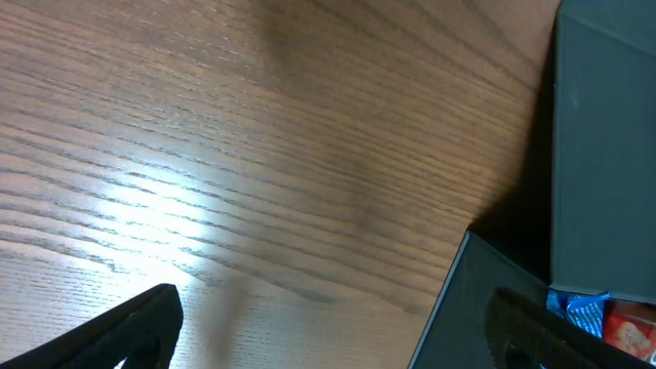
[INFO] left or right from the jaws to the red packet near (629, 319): right
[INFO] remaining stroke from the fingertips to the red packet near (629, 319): 11.1 cm
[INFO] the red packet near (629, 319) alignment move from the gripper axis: right by 22.9 cm and down by 13.1 cm
